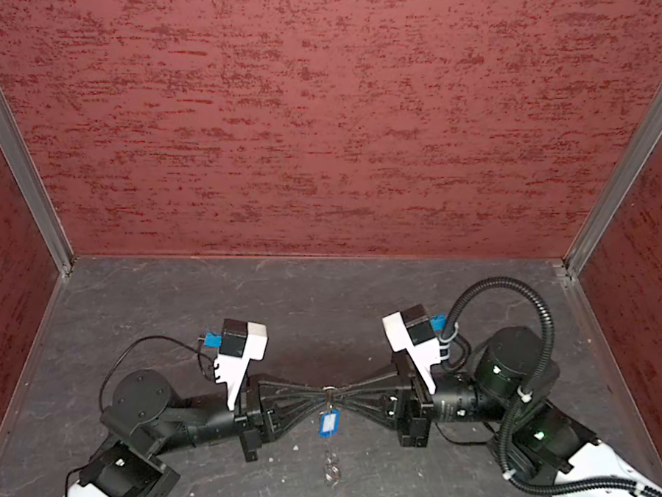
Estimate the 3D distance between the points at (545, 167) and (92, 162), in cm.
91.3
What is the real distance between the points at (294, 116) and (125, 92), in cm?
30.5
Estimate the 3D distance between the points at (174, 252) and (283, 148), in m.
0.391
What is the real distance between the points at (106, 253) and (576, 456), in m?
1.081
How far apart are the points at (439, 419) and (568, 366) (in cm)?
60.5
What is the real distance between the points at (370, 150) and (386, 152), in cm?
3.3
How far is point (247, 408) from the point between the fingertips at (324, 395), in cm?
9.7
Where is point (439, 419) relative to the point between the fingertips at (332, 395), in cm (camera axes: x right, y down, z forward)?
11.9, 2.5, -1.5
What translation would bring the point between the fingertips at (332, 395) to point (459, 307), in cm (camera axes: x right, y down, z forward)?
11.9, -10.0, -8.7
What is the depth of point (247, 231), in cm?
121.5
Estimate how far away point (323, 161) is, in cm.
105.7
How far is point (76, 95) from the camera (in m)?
0.962
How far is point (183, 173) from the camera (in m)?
1.089
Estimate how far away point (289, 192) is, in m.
1.120
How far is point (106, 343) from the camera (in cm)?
109.0
